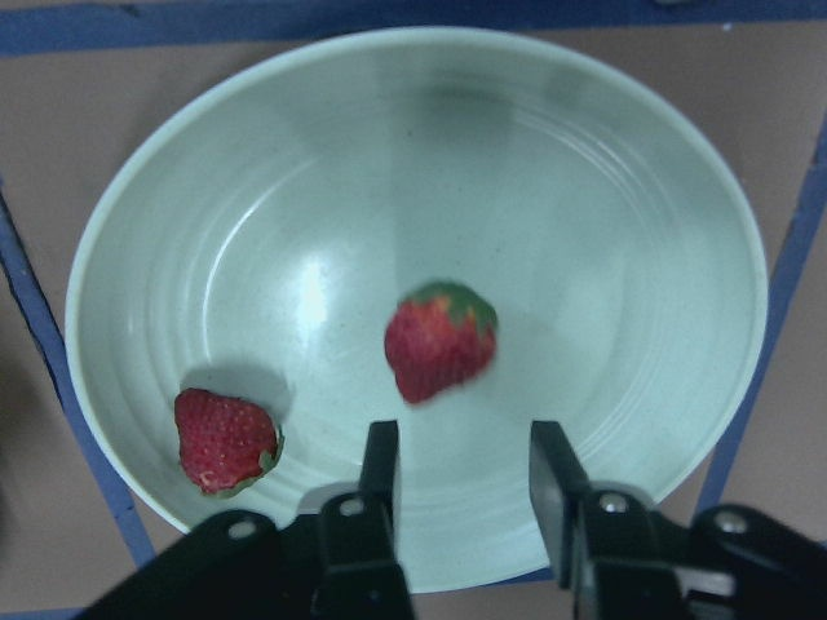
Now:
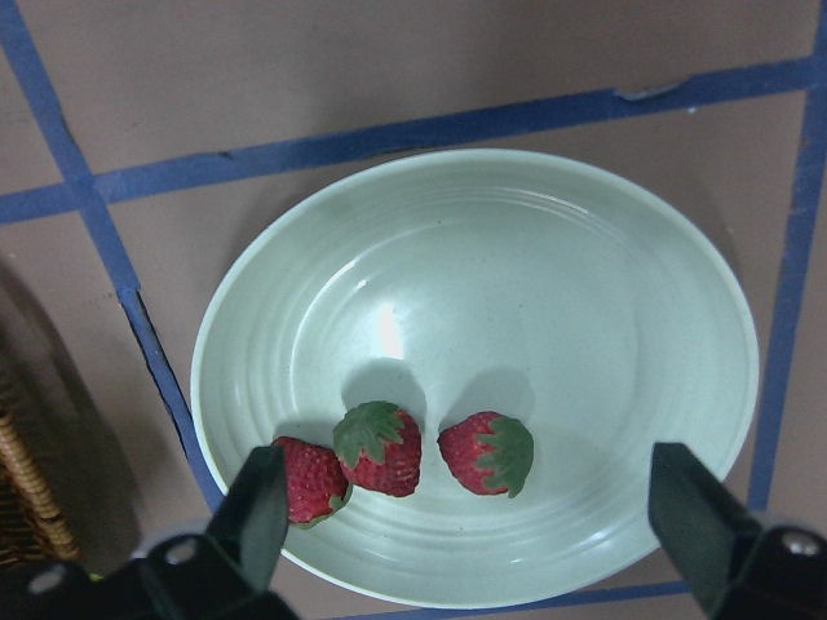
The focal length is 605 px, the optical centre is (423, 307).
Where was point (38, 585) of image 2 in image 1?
on the gripper
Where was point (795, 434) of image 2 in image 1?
[765, 416]
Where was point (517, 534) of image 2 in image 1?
[460, 511]
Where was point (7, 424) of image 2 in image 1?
out of view
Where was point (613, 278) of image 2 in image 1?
[609, 224]
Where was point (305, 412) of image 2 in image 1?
[220, 361]
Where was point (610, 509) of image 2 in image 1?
hidden
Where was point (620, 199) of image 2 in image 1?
[640, 122]
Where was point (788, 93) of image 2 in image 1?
out of view
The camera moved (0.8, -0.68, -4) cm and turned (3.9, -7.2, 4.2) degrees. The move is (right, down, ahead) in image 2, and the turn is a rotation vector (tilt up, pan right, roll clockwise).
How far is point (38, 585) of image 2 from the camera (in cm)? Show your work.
In image 1: it moves with the camera, so can't triangulate
Depth by eye: about 8.9 cm
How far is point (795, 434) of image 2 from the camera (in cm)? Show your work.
In image 1: (765, 416)
Lens distortion: small
With the camera's turn undone = (765, 416) rotated by (-3.9, 7.2, -4.2) degrees = (889, 440)
Parallax in x = 889 - 795 = 94 px
Pixels from centre = 889 - 423 = 466 px
Depth = (focal length * move right - pixels from centre * move ahead) / parallax = (605 * 0.8 - 466 * (-4)) / 94 = (484 - (-1864)) / 94 = 2348 / 94 = 25.0 cm
